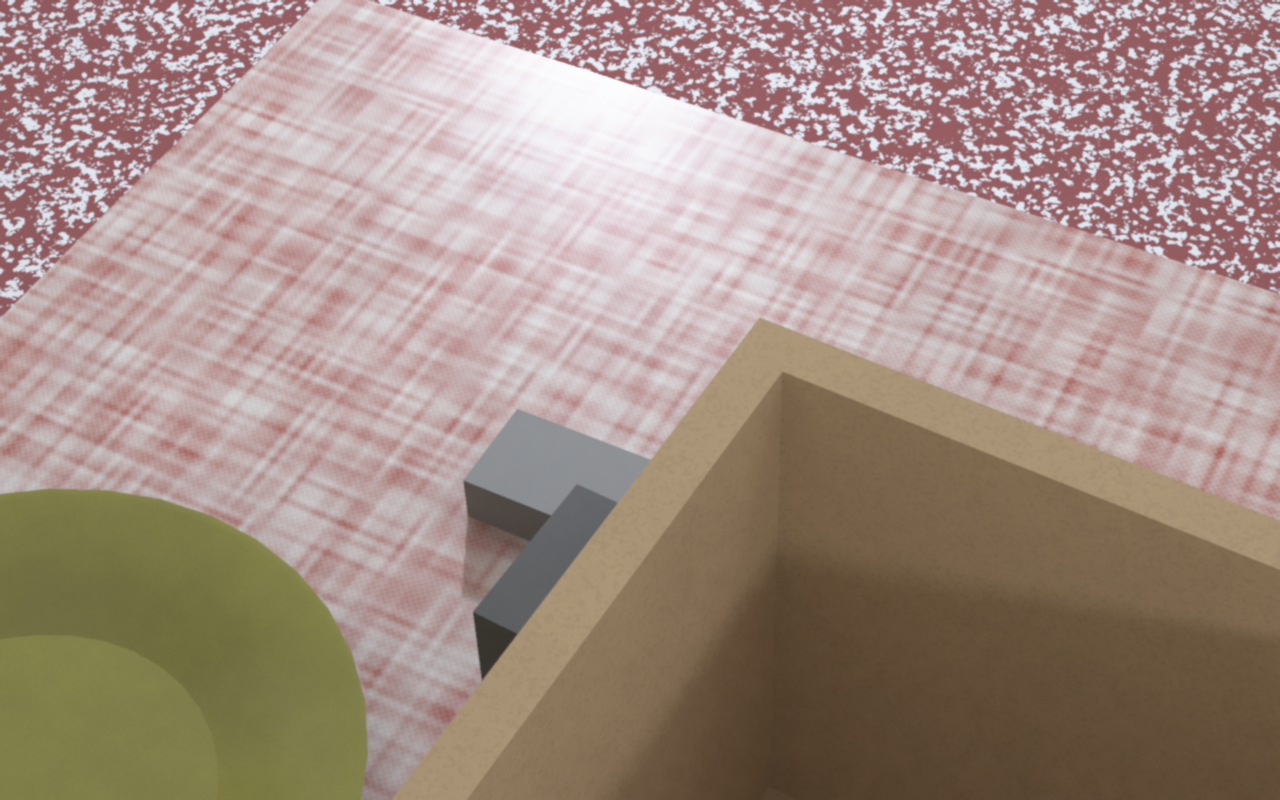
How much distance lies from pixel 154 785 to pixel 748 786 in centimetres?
16.6

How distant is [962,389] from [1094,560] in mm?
242

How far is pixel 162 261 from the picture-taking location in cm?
77.7

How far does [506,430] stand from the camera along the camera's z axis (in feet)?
2.287

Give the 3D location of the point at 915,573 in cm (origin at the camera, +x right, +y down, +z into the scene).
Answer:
(6.4, 4.0, 52.5)

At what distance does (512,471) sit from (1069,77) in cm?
150.8

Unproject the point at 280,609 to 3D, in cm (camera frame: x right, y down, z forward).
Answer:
(-10.4, 6.1, 65.2)

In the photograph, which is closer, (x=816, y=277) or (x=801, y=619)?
(x=801, y=619)

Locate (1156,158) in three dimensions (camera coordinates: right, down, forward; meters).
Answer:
(0.461, -0.215, 2.014)

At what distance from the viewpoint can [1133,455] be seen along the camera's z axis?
0.706 meters

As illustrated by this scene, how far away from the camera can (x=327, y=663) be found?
0.638 meters

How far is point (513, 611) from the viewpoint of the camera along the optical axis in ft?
1.986

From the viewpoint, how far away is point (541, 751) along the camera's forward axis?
45.4 cm

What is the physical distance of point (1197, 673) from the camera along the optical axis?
495 millimetres

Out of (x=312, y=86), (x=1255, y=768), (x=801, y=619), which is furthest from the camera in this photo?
(x=312, y=86)

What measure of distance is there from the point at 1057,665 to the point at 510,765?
0.475 ft

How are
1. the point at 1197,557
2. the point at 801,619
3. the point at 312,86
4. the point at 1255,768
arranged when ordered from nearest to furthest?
1. the point at 1197,557
2. the point at 1255,768
3. the point at 801,619
4. the point at 312,86

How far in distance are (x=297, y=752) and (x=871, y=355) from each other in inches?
9.21

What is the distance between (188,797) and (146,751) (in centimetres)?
2.1

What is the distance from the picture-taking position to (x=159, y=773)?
63.0 cm

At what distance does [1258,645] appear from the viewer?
479mm

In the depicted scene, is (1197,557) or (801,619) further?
(801,619)

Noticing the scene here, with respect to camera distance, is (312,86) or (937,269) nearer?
(937,269)
